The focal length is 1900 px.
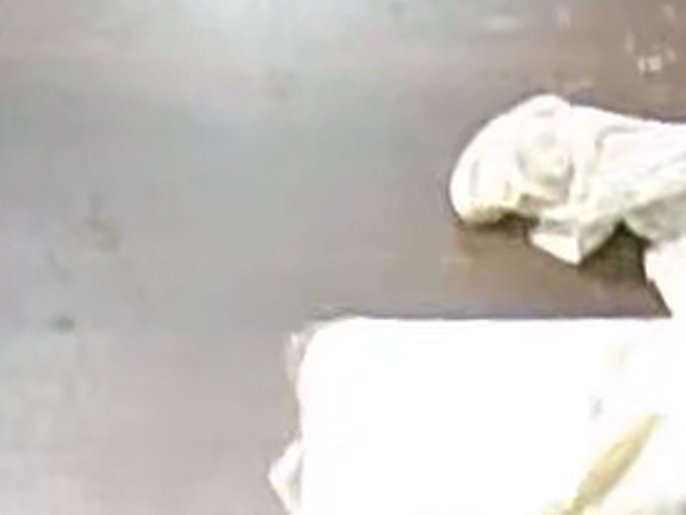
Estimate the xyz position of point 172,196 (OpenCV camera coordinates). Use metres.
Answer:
(-0.076, -0.027, 0.887)

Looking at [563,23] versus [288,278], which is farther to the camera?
[563,23]

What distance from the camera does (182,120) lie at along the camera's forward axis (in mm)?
929

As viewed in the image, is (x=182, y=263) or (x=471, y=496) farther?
(x=182, y=263)

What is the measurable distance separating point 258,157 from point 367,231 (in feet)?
0.254

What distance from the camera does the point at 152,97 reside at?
0.942 m

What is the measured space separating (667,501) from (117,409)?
0.762ft

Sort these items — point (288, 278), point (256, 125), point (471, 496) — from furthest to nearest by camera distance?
point (256, 125) → point (288, 278) → point (471, 496)

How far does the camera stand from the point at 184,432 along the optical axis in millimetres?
750

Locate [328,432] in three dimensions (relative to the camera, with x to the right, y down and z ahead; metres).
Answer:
(-0.005, 0.062, 0.681)

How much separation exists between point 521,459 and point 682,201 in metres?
0.197

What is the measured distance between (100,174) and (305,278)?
0.406ft

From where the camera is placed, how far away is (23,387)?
0.772m

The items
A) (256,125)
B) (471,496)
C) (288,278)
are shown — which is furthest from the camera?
(256,125)

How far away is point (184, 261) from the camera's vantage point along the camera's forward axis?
0.847 metres

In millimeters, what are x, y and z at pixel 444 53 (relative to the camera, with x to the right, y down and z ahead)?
(51, -103, 970)

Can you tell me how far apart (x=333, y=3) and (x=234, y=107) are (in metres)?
0.101

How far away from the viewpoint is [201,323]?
0.807 m

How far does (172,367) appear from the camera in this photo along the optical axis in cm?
78.2

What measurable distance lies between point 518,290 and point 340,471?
17.0 centimetres

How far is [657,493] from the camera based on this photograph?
64.1cm

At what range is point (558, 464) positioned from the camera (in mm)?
653

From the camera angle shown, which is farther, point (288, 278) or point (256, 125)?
point (256, 125)
